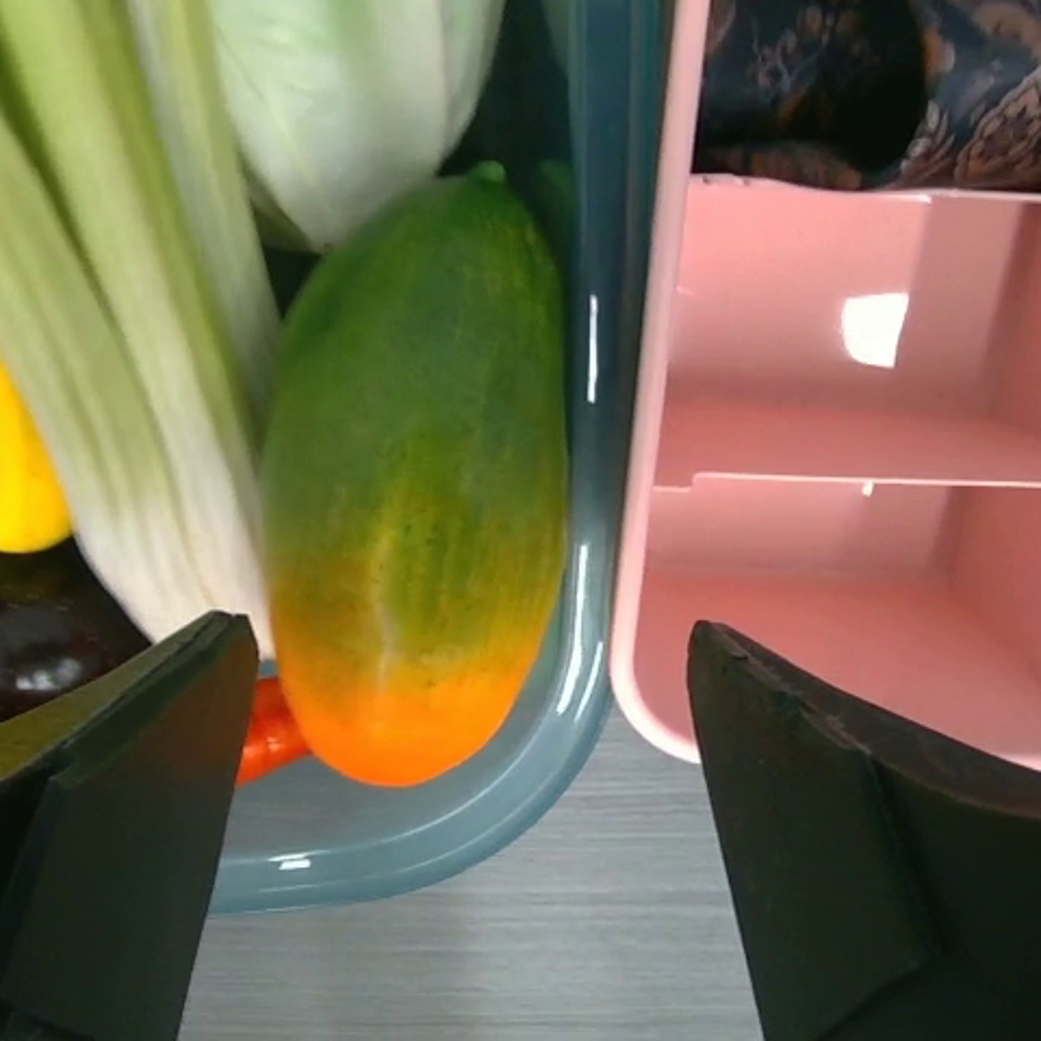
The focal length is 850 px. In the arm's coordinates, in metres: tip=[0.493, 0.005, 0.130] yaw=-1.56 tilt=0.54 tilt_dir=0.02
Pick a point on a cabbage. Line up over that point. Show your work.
Cabbage: at (352, 96)
Going straight down, the gripper lands at: (468, 625)
Offset right in the image ≈ -0.021 m
Offset up in the image ≈ 0.089 m
Image right, in the arm's axes = (cos(yaw), sin(yaw)) = (cos(-1.56), sin(-1.56)) = (0.011, -1.000)
Image up, in the arm's axes = (-sin(yaw), cos(yaw)) = (1.000, 0.011)
Move = offset right * image right + offset up * image up = -0.021 * (0.011, -1.000) + 0.089 * (1.000, 0.011) = (0.089, 0.022) m
Target = tip + move = (0.493, 0.005) + (0.089, 0.022) = (0.582, 0.027) m
Distance to move = sqrt(0.089^2 + 0.022^2) = 0.092 m
Lined up before moving (within 0.02 m)? 0.092 >= 0.02, so no
